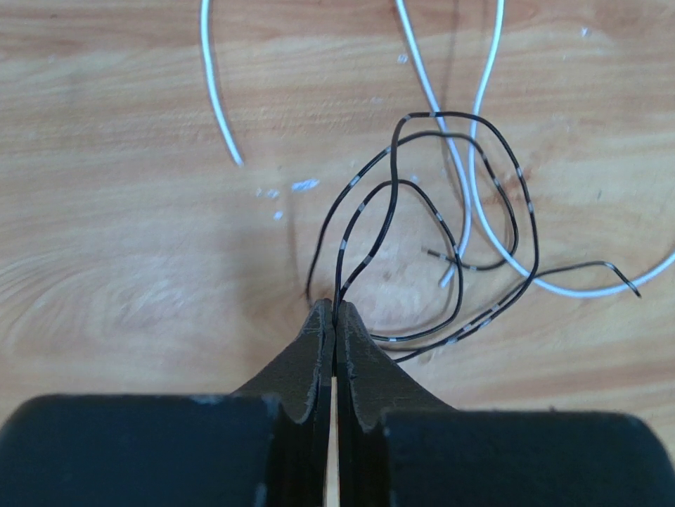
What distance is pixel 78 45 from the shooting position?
0.137m

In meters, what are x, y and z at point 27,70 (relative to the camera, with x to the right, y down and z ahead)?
(-0.093, -0.055, 0.136)

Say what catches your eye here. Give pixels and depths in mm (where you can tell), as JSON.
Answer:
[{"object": "dark cable", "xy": [534, 222]}, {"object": "white cable", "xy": [567, 292]}, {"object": "bench", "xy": [39, 232], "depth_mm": 141}]

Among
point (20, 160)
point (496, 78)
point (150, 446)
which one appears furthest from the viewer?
point (496, 78)

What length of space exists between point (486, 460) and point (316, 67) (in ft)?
0.466

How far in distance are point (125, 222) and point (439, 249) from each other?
0.106 m

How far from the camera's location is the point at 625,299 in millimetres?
178

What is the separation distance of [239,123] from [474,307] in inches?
4.12

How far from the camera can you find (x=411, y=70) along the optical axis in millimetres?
155

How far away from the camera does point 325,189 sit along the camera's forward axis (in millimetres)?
154

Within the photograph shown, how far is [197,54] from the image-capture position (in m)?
0.143

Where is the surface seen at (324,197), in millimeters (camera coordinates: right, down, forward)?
(-4, -19, 154)

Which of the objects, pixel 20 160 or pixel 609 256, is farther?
pixel 609 256

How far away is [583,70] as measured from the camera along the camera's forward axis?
0.166m

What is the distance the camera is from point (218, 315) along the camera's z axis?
152 mm

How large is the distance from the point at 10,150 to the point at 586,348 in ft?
0.696

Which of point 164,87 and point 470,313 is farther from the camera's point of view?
point 470,313

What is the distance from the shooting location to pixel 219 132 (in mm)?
147
